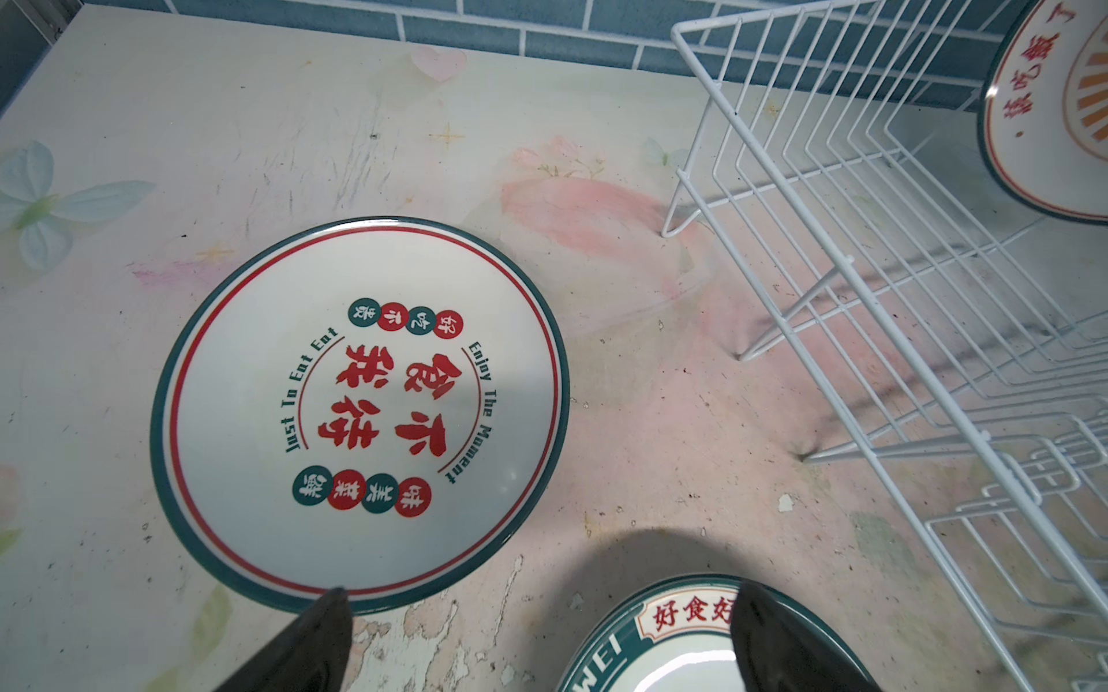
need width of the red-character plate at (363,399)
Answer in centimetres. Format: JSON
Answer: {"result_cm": 19.8}
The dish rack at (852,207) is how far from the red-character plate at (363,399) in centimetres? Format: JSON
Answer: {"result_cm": 43.8}
